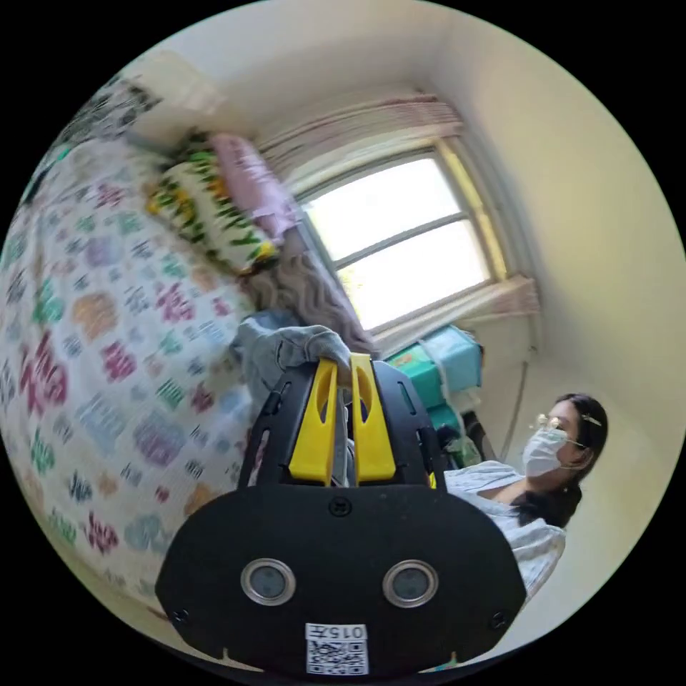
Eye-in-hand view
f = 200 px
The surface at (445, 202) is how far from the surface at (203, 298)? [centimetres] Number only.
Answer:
195.6
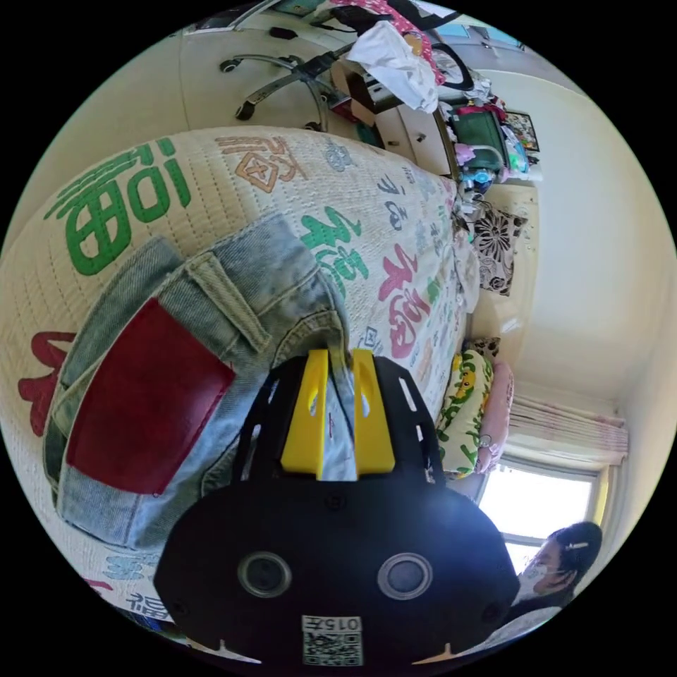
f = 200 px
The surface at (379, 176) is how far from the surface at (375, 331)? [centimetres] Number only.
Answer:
24.1
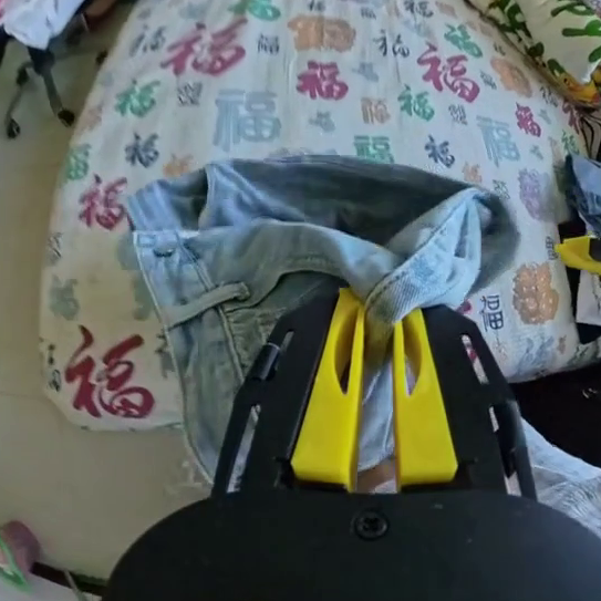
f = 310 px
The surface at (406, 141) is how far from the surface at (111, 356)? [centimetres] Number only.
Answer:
62.7
